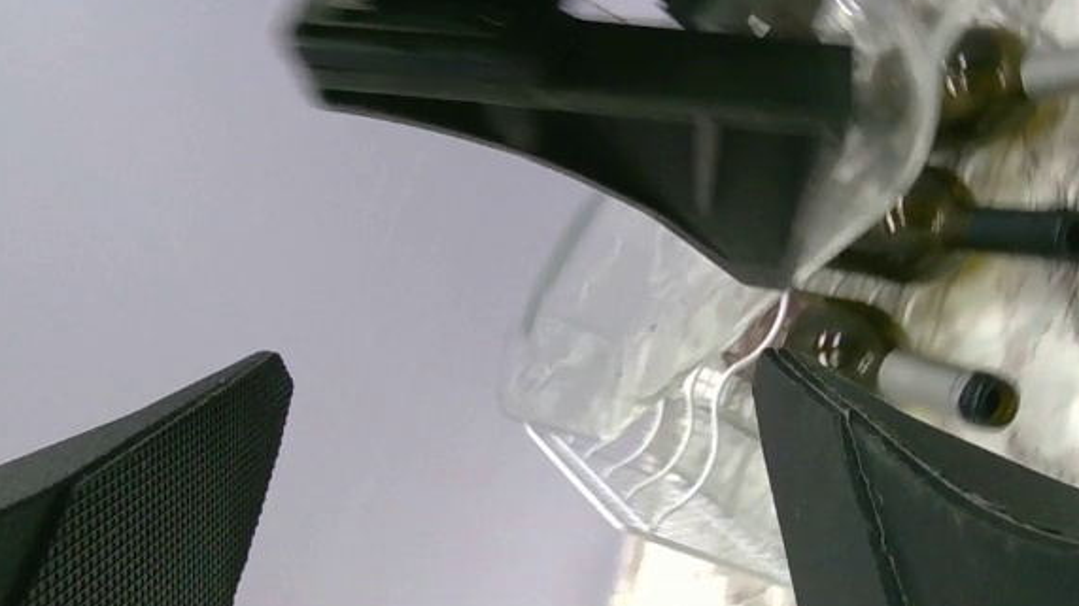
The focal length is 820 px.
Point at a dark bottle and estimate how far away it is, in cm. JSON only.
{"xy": [838, 331], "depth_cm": 47.5}
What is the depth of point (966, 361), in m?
0.47
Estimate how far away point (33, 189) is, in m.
0.59
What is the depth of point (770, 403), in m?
0.14
